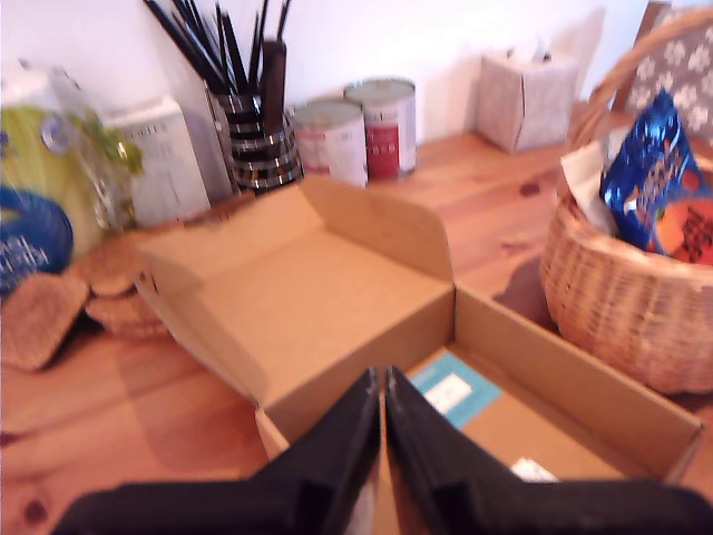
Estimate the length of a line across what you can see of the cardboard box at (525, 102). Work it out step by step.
Real size ~ 14.1 cm
Edges: (478, 99), (572, 106)
Apparent size = sqrt((572 - 478)**2 + (106 - 99)**2) = 94 px
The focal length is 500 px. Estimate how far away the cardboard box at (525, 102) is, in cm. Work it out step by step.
Depth = focal length * real size / apparent size = 500 * 14.1 / 94 = 75.0 cm
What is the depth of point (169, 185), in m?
0.609
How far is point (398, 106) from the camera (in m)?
0.668
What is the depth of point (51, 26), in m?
0.531
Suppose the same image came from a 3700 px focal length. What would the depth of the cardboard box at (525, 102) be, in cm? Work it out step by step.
Depth = focal length * real size / apparent size = 3700 * 14.1 / 94 = 555.0 cm
